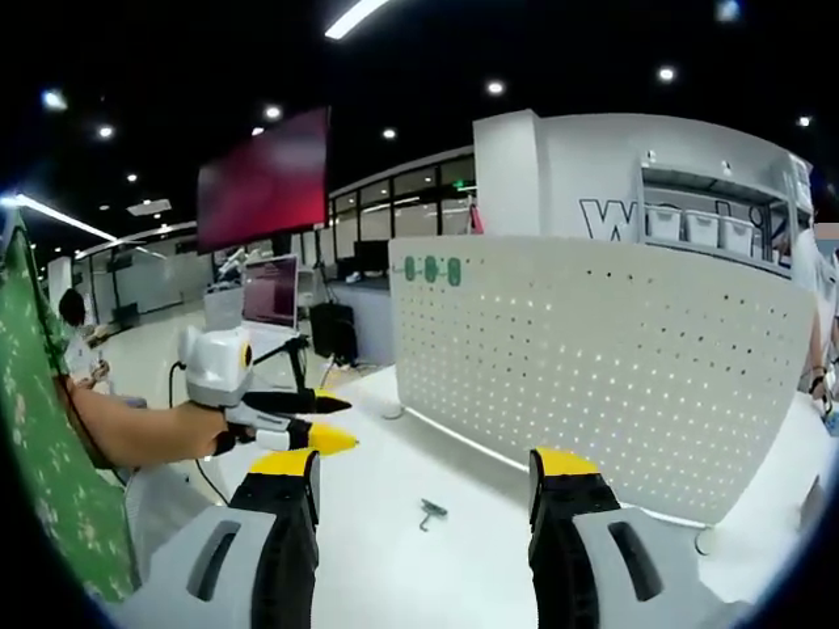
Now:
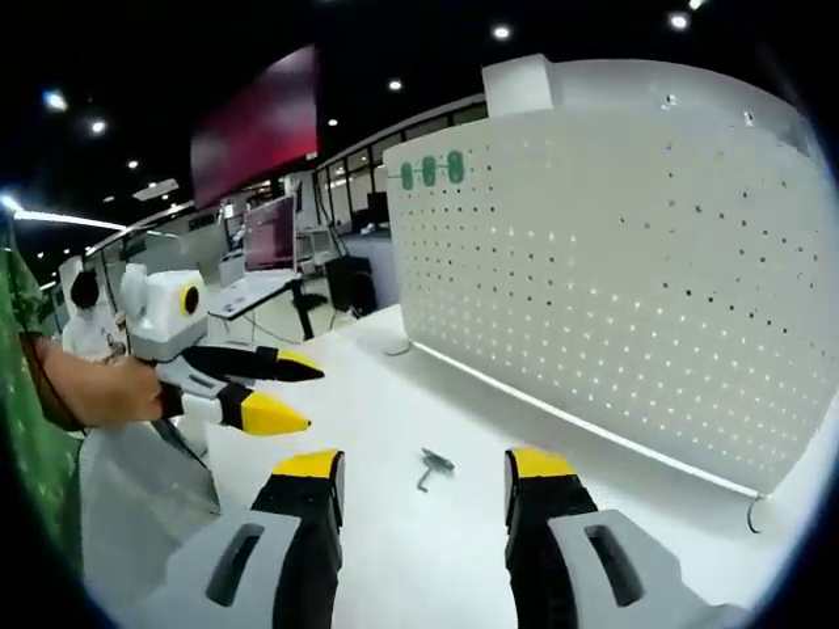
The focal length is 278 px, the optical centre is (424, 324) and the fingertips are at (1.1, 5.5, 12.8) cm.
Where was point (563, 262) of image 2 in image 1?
[538, 344]
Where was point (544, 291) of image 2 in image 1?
[522, 366]
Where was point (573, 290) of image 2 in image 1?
[544, 367]
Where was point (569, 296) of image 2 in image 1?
[541, 370]
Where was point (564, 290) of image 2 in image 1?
[537, 365]
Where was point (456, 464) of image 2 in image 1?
[448, 511]
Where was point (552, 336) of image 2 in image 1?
[526, 399]
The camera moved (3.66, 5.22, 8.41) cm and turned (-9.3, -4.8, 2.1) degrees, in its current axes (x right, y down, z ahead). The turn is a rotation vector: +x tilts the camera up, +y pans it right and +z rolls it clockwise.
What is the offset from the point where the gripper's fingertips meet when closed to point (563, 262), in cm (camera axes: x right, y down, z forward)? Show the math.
In image 1: (538, 344)
Lens distortion: too large to triangulate
Depth ≈ 26.0 cm
Right of the camera ≈ 14.5 cm
Down from the camera ≈ -6.5 cm
Offset = (right, down, depth) − fingertips = (14.5, -6.5, 26.0) − (1.1, 5.5, 12.8) = (13.4, -12.0, 13.2) cm
Between the fingers? no
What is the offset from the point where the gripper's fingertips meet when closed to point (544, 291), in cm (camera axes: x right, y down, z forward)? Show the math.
In image 1: (522, 366)
Lens distortion: too large to triangulate
Depth ≈ 29.1 cm
Right of the camera ≈ 13.6 cm
Down from the camera ≈ -3.7 cm
Offset = (right, down, depth) − fingertips = (13.6, -3.7, 29.1) − (1.1, 5.5, 12.8) = (12.5, -9.2, 16.3) cm
Between the fingers? no
